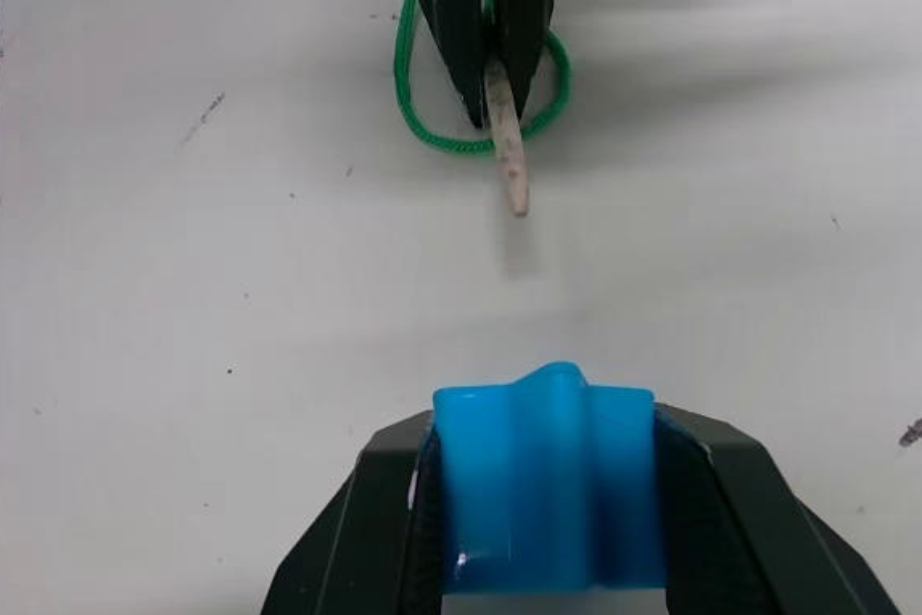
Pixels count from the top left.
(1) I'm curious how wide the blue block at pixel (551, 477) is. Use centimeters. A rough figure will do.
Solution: The estimated width of the blue block at pixel (551, 477) is 3 cm.
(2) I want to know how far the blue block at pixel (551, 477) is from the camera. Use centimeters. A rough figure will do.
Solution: The distance between the lens and the blue block at pixel (551, 477) is 8 cm.
